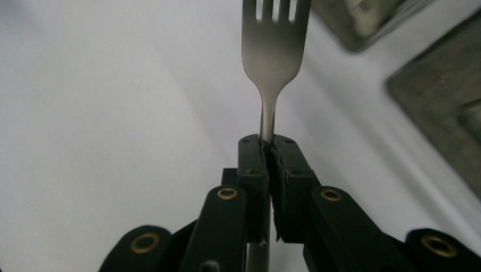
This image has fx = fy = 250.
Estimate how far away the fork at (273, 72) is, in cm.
9.4
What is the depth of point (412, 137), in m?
0.153
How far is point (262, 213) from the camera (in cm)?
7.6
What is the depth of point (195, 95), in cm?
16.3
